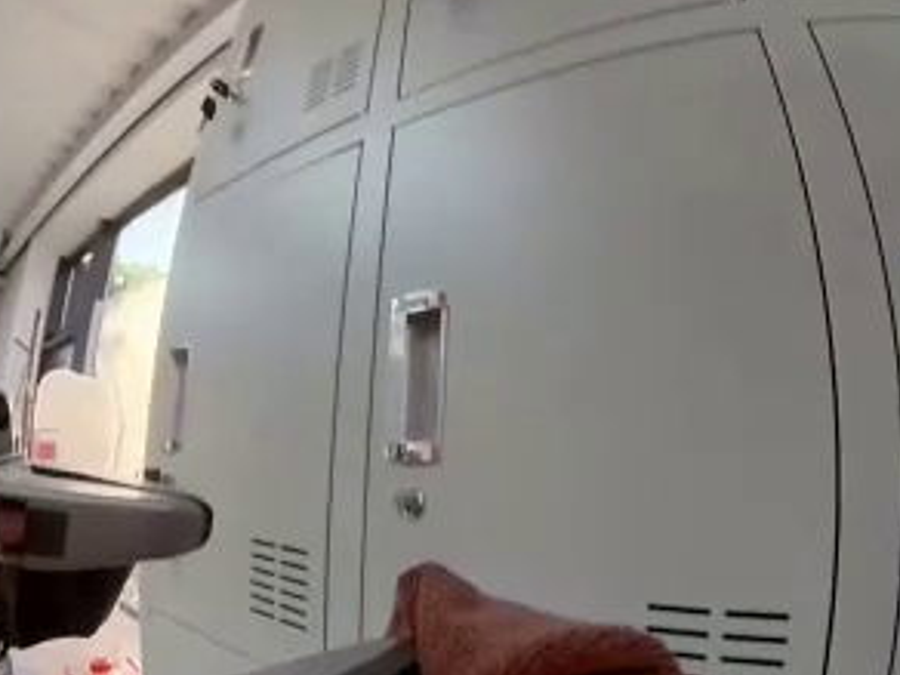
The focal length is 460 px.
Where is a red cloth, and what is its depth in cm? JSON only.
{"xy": [485, 651], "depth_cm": 8.5}
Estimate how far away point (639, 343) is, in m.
0.22
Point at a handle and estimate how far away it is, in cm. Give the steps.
Pixel: (417, 346)
Edge pixels: (414, 464), (419, 291)
Span in the image = √((419 - 414)² + (464 - 291)²) = 173 px
Physical span ≈ 11.0 cm
Depth = focal length · physical span / span in the image = 460 · 11.0 / 173 = 29.2 cm
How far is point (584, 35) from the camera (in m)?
0.26
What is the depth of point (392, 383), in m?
0.30
